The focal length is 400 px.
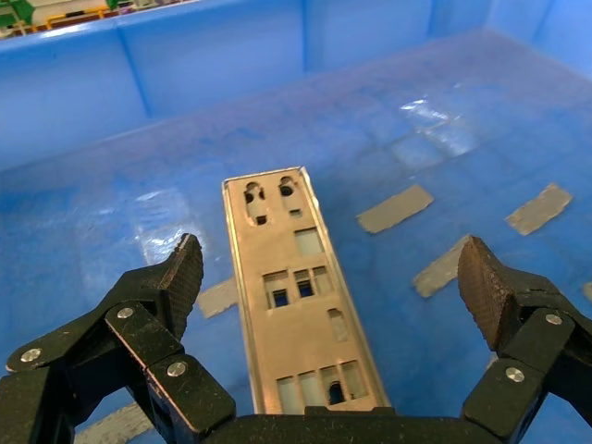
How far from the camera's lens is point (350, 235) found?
222 millimetres

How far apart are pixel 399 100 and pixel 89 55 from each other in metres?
0.212

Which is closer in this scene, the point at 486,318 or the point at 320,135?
the point at 486,318

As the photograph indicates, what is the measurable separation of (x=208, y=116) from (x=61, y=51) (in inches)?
3.79

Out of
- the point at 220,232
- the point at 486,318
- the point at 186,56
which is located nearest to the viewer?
the point at 486,318

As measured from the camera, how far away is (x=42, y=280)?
211 mm

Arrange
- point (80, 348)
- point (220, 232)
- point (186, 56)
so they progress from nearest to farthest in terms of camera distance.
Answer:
point (80, 348) < point (220, 232) < point (186, 56)

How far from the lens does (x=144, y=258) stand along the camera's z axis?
0.713 feet

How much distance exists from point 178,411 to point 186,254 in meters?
0.070

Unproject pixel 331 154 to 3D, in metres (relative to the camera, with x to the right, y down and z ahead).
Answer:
(0.024, -0.045, 0.268)

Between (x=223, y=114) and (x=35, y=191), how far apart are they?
13.1cm

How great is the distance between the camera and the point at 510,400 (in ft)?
0.247

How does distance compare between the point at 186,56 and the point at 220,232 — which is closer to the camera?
the point at 220,232

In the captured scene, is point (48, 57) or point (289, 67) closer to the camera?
point (48, 57)

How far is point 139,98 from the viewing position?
0.912 feet

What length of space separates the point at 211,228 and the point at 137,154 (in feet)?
0.288

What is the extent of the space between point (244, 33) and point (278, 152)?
0.294 ft

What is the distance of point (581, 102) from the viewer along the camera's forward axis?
300 millimetres

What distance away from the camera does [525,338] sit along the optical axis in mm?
94

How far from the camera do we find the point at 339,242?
0.719 feet

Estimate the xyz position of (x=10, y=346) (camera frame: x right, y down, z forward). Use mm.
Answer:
(-131, 57, 188)

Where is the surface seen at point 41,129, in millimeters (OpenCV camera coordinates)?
(-162, -59, 262)

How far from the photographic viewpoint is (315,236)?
18.9 centimetres
